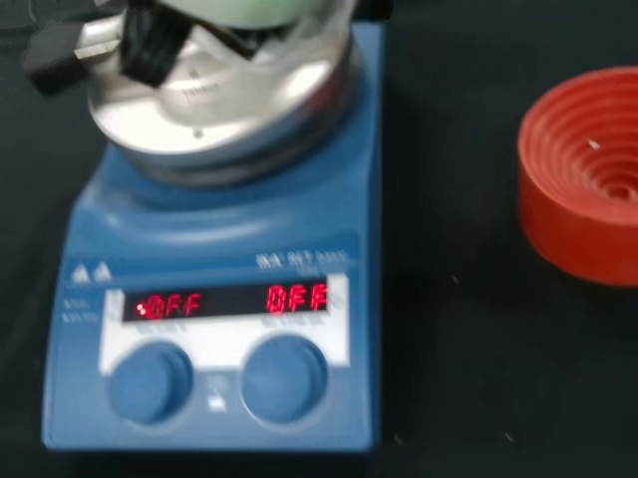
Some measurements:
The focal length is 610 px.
### Please report the distance between the lens and point (293, 211). [inches] Just the number.
11.5

### What's the depth to point (160, 95) in inches? Just the number.
12.0

### Estimate how far from the lens point (8, 130) is. [inches] Just the number.
19.4

### Distance of point (611, 330) from the lens in inches? Just the number.
10.8

### Which is farther away in this picture, point (16, 150) or point (601, 312)?
point (16, 150)

